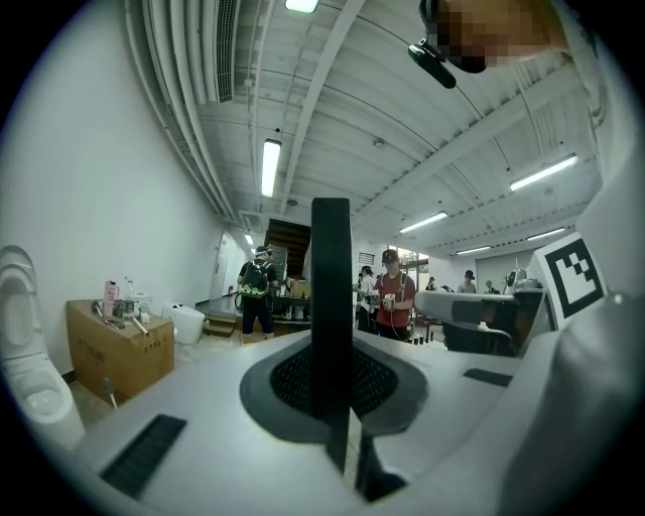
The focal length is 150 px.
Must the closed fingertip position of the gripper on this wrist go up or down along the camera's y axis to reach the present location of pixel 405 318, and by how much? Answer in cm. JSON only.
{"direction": "down", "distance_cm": 63.2}

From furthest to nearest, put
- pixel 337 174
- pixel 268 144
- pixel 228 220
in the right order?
pixel 228 220
pixel 337 174
pixel 268 144

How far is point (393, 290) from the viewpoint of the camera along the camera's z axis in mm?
1546

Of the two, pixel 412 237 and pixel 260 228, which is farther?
pixel 260 228

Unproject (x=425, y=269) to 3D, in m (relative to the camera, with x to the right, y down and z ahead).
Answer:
(3.970, 0.556, 5.404)

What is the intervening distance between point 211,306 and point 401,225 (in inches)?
203.78

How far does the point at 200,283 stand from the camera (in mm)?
2787

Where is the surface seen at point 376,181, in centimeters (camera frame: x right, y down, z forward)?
(83.6, -121.9, 230.3)

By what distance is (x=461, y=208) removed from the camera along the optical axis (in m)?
2.468

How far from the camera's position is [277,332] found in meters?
2.880

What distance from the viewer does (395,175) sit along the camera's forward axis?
2094mm

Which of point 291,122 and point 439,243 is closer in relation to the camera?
point 291,122

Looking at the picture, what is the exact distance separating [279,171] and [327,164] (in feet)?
2.560

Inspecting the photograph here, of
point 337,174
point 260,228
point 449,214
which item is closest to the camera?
point 337,174

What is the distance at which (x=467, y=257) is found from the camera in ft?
13.715

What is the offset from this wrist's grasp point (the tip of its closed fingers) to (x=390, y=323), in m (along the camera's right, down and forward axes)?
(0.693, 0.678, 1.387)

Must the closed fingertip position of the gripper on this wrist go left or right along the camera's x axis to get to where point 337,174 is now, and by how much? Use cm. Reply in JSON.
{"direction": "right", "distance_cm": 17.2}

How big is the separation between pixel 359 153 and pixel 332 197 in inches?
45.33

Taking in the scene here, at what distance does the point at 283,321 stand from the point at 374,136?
3.264m

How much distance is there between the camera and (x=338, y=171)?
85.61 inches

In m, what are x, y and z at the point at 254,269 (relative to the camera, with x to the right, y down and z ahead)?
(-0.922, 0.181, 1.859)

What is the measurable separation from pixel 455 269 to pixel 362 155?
5340mm

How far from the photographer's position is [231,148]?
66.91 inches

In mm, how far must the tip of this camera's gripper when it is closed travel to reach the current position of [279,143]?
1843

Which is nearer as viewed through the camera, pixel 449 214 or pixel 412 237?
pixel 449 214

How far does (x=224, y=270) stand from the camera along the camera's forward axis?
444.1 cm

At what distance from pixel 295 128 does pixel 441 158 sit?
1.822m
